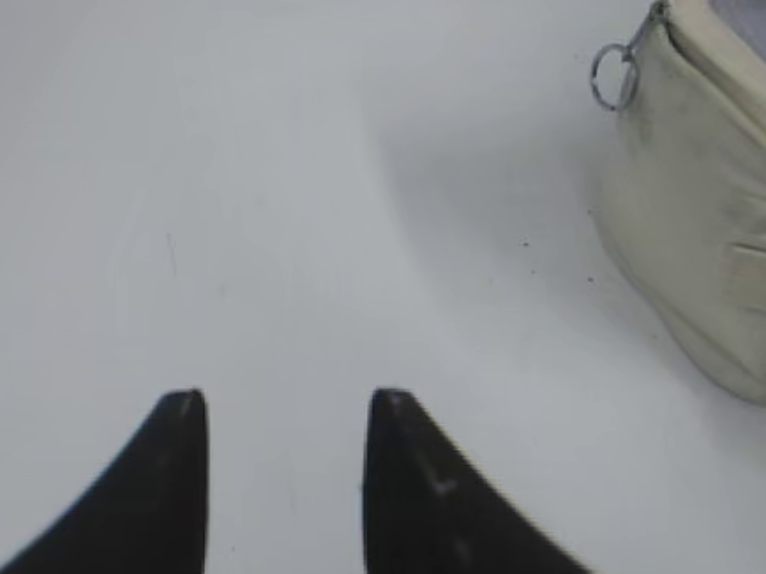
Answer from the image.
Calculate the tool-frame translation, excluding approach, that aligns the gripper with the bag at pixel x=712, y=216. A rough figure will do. right by 0.17 meters, then down by 0.05 meters
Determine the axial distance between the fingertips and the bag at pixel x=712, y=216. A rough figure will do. approx. 0.22 meters
